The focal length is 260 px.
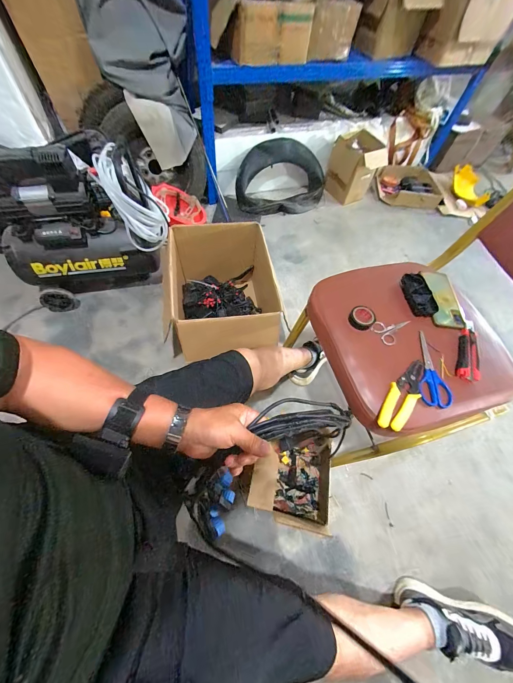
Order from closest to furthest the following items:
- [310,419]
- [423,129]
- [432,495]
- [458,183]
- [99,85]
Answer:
[310,419], [432,495], [99,85], [423,129], [458,183]

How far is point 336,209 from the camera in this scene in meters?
1.48

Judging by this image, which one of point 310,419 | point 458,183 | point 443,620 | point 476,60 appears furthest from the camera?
point 458,183

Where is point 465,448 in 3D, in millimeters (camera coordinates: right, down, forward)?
(706, 362, 897)

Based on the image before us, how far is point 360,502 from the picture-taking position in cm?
80.0

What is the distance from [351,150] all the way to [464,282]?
34.11 inches

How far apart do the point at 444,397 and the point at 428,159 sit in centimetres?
176.1

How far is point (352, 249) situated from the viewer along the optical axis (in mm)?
1303

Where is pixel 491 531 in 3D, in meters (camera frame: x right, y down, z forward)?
(0.695, 0.560, 0.782)

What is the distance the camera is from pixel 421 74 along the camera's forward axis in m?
1.31

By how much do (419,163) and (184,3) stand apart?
140.4 centimetres

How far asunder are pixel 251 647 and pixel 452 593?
64.7 cm

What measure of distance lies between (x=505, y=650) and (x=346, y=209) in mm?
1668

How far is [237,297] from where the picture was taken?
97.5 cm

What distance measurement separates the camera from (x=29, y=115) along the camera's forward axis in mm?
927

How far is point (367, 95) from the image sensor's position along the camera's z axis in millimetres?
1375

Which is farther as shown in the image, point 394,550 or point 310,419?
point 394,550

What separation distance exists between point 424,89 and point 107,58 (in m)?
1.52

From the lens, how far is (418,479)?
84.8 cm

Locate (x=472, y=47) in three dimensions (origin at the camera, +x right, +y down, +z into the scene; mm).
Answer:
(930, -1265, 1139)

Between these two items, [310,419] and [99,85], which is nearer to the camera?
[310,419]

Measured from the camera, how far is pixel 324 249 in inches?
51.55

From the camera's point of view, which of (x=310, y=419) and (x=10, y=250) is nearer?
(x=310, y=419)
